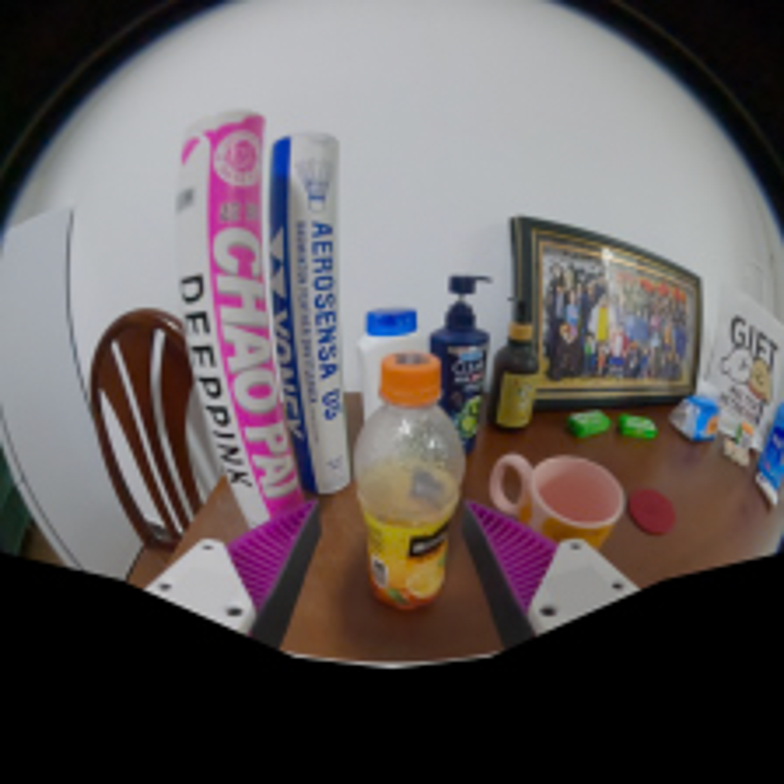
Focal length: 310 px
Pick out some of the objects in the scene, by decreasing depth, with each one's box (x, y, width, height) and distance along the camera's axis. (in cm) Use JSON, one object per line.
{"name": "framed group photo", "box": [511, 217, 193, 193], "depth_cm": 48.9}
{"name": "brown wooden chair", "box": [91, 308, 112, 245], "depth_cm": 45.7}
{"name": "green wrapped candy", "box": [567, 410, 45, 28], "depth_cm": 44.2}
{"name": "dark glass bottle", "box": [486, 322, 53, 108], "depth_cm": 42.8}
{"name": "green wrapped candy", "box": [620, 413, 38, 25], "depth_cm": 42.5}
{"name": "dark blue pump bottle", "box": [430, 276, 60, 179], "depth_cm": 34.9}
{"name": "white bottle blue cap", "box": [368, 308, 48, 28], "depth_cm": 30.4}
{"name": "pink mug", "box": [490, 455, 133, 95], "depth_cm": 26.2}
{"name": "blue white shuttlecock tube", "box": [270, 133, 80, 361], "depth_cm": 21.0}
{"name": "pink shuttlecock tube", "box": [178, 112, 126, 416], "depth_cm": 16.6}
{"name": "orange juice bottle", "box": [354, 354, 112, 255], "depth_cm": 15.5}

